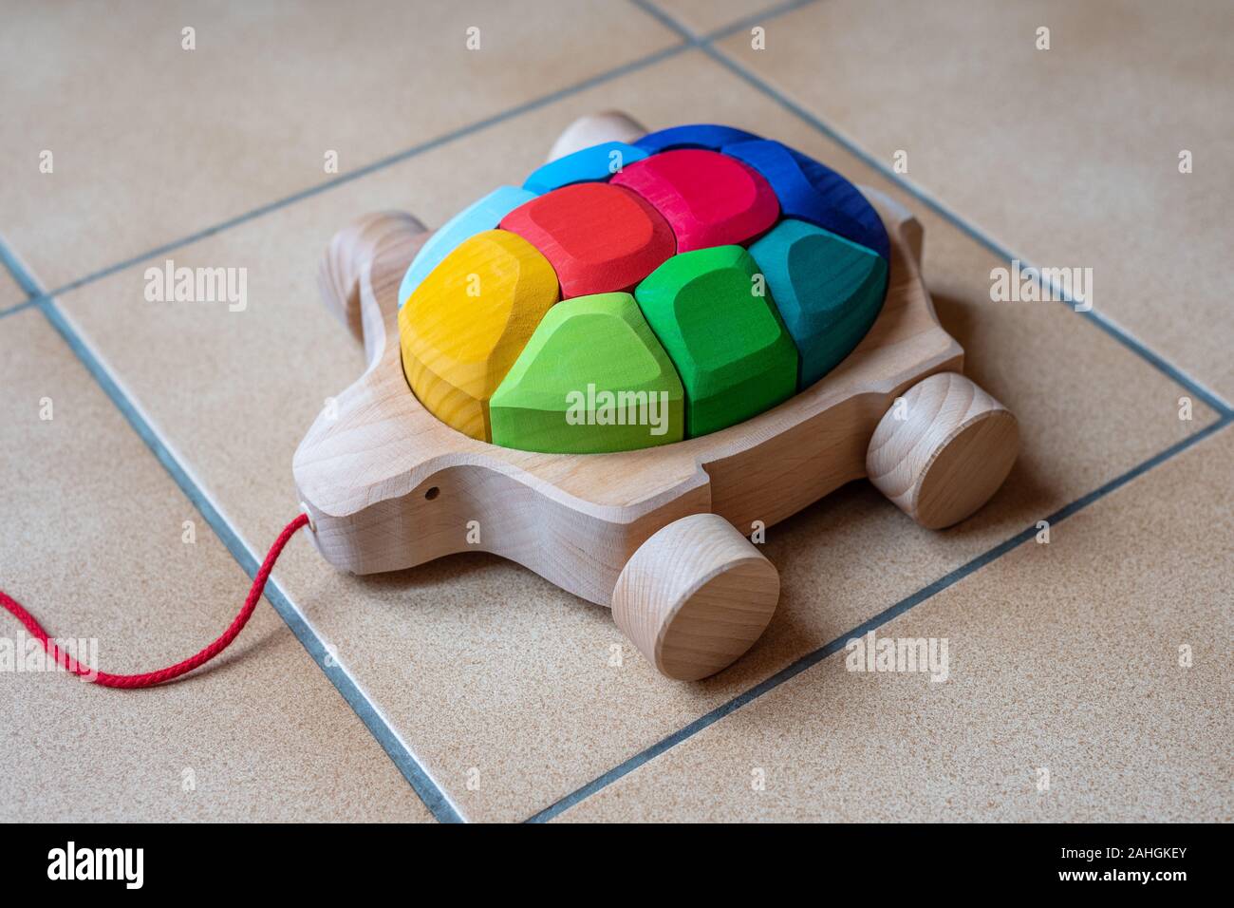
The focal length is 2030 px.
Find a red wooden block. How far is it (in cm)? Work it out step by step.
Position in the image: (593, 236)
Opposite edges: (502, 218), (673, 252)
Apparent size = sqrt((673 - 502)^2 + (252 - 218)^2) = 174 px
Actual size: about 5.6 cm
Distance = focal length * actual size / apparent size = 2030 * 5.6 / 174 = 65.3 cm
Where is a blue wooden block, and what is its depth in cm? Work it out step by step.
Position in the image: (821, 292)
Opposite edges: (796, 220), (843, 358)
Apparent size = sqrt((843 - 796)^2 + (358 - 220)^2) = 146 px
Actual size: about 4.7 cm
Distance = focal length * actual size / apparent size = 2030 * 4.7 / 146 = 65.3 cm
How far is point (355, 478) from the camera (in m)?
0.640
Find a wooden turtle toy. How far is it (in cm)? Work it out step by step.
Position in the image: (645, 381)
Opposite edges: (308, 430), (961, 351)
Apparent size = sqrt((961 - 308)^2 + (430 - 351)^2) = 658 px
Actual size: about 21.0 cm
Distance = focal length * actual size / apparent size = 2030 * 21.0 / 658 = 64.8 cm
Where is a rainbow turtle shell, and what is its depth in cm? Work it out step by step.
Position in the image: (640, 292)
Opposite edges: (402, 351), (884, 233)
Apparent size = sqrt((884 - 402)^2 + (351 - 233)^2) = 496 px
Actual size: about 15.9 cm
Distance = focal length * actual size / apparent size = 2030 * 15.9 / 496 = 65.1 cm
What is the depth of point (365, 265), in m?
0.713
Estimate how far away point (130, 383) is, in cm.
75.7
